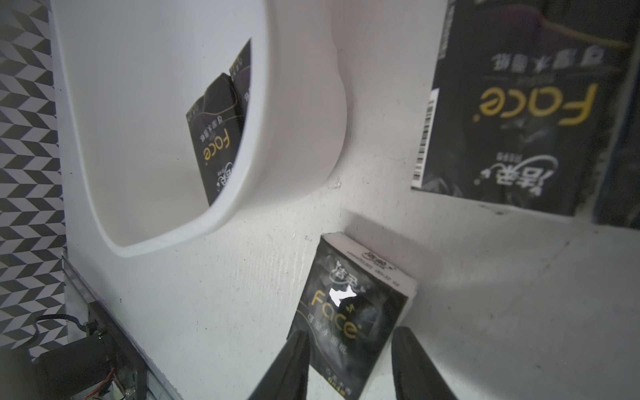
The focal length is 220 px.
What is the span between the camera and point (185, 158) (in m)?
0.171

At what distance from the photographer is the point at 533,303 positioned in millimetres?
83

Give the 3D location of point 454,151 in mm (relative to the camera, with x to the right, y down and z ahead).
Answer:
(41, -17, 73)

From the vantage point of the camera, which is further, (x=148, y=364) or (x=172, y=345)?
(x=148, y=364)

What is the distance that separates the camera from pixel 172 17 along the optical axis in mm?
176

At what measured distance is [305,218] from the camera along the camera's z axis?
0.132 metres

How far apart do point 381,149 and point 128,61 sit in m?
0.182

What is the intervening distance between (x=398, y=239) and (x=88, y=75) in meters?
0.203

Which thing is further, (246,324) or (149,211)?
(246,324)

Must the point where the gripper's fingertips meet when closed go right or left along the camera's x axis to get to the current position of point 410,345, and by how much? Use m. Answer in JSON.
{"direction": "right", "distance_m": 0.022}

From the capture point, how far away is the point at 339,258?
97 millimetres

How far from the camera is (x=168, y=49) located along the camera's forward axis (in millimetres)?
174

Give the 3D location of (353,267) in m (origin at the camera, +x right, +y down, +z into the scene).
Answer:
(0.011, 0.024, 0.093)

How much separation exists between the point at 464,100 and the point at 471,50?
14mm

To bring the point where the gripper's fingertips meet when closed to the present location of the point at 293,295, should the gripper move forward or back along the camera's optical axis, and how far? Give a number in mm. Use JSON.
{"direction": "forward", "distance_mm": 48}

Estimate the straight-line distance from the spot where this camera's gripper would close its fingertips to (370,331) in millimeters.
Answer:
13

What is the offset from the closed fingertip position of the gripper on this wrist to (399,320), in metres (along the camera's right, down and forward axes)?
(0.023, -0.008, -0.005)

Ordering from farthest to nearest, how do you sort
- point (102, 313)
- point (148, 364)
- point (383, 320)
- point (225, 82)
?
point (102, 313) > point (148, 364) > point (225, 82) > point (383, 320)

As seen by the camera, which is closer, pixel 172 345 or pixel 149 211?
pixel 149 211

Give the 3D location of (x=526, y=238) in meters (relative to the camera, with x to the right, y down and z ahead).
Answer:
(0.073, 0.011, 0.082)

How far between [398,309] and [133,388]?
381 mm

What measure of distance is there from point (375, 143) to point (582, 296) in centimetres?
9.2

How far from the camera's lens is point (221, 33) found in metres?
0.154

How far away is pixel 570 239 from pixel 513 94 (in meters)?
0.052

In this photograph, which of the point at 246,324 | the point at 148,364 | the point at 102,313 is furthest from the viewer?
the point at 102,313

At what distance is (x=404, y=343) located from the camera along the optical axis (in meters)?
0.076

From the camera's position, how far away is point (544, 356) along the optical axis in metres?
0.083
